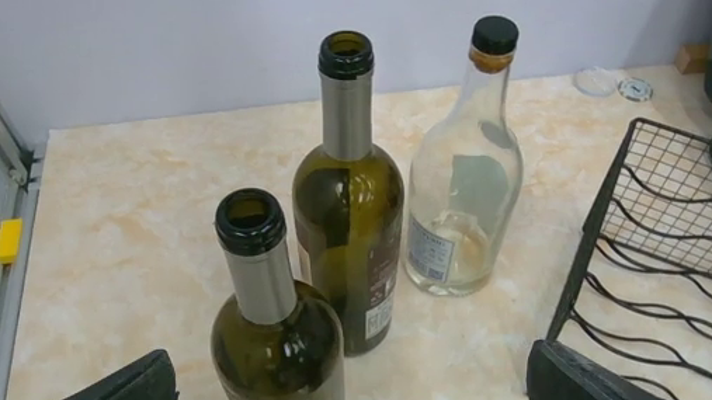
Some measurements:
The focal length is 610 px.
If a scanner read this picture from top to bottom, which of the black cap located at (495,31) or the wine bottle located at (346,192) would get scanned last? The wine bottle.
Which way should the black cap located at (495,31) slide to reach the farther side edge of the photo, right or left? Left.
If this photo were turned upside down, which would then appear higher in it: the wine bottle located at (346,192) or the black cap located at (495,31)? The wine bottle.
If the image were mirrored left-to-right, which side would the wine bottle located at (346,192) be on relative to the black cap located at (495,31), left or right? Right.
